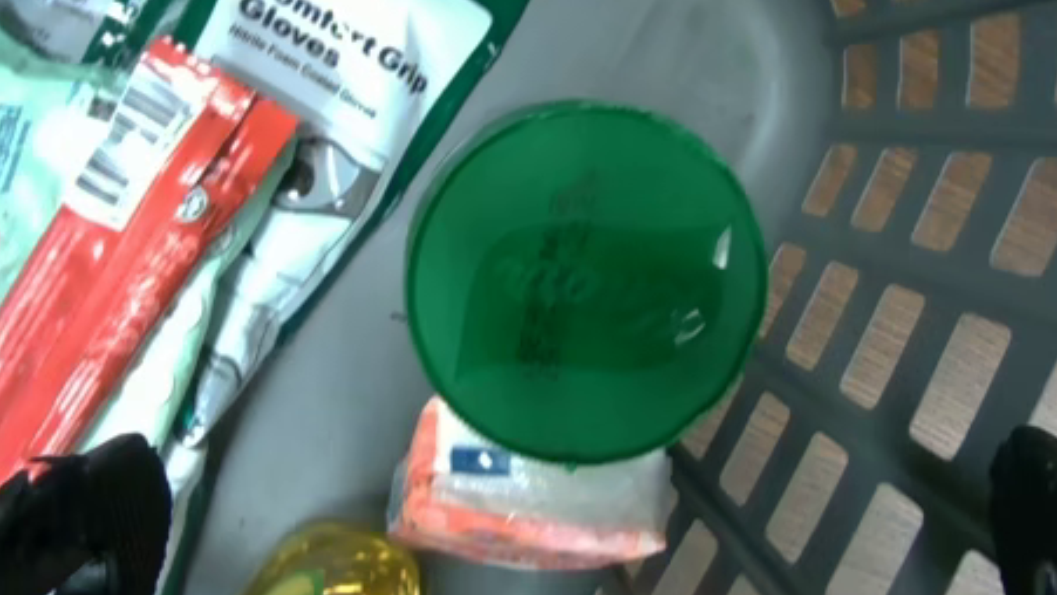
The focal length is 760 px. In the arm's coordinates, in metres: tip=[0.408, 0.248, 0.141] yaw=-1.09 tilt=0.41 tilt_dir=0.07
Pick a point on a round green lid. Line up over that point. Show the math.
Round green lid: at (587, 270)
Where the gripper would land: (557, 382)
Offset right in the picture: about 0.004 m
Offset up in the picture: about 0.019 m
Picture right, in the arm's axes = (cos(yaw), sin(yaw)) = (cos(-1.09), sin(-1.09)) = (0.462, -0.887)
Picture up, in the arm's axes = (-sin(yaw), cos(yaw)) = (0.887, 0.462)
Move = offset right * picture right + offset up * picture up = 0.004 * (0.462, -0.887) + 0.019 * (0.887, 0.462) = (0.019, 0.005) m
New position = tip + move = (0.408, 0.248) + (0.019, 0.005) = (0.427, 0.253) m
Distance to move = sqrt(0.019^2 + 0.005^2) = 0.01965 m
Already lined up (within 0.02 m)? 0.01965 < 0.02, so yes
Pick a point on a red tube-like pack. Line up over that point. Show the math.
Red tube-like pack: at (198, 137)
Where the gripper would land: (557, 382)
Offset right in the picture: about -0.072 m
Offset up in the picture: about 0.041 m
Picture right, in the arm's axes = (cos(yaw), sin(yaw)) = (cos(-1.09), sin(-1.09)) = (0.462, -0.887)
Picture up, in the arm's axes = (-sin(yaw), cos(yaw)) = (0.887, 0.462)
Move = offset right * picture right + offset up * picture up = -0.072 * (0.462, -0.887) + 0.041 * (0.887, 0.462) = (0.003, 0.083) m
New position = tip + move = (0.408, 0.248) + (0.003, 0.083) = (0.411, 0.331) m
Distance to move = sqrt(0.003^2 + 0.083^2) = 0.083 m
Already lined up (within 0.02 m)? 0.083 >= 0.02, so no
